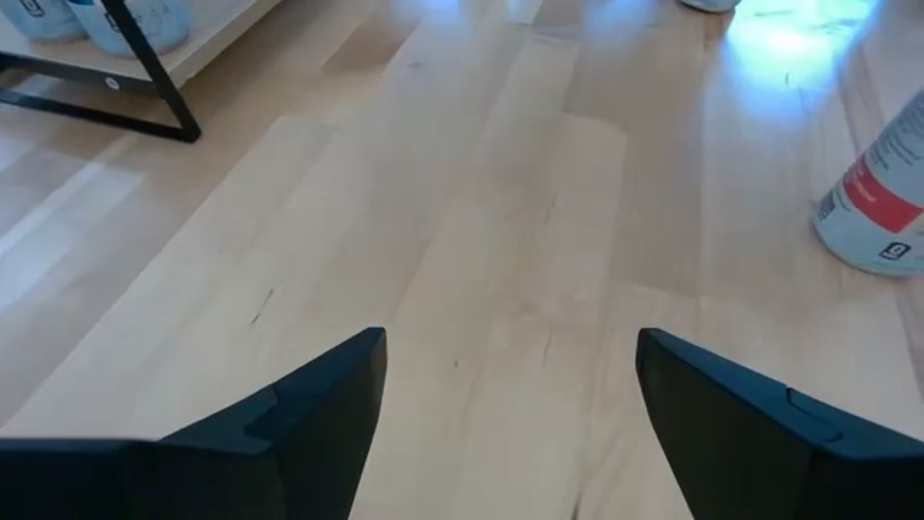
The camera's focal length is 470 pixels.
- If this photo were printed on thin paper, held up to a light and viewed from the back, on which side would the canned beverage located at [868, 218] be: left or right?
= left
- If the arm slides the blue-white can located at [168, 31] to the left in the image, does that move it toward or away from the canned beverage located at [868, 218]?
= away from
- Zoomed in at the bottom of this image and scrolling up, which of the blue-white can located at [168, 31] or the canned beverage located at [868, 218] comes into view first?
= the canned beverage
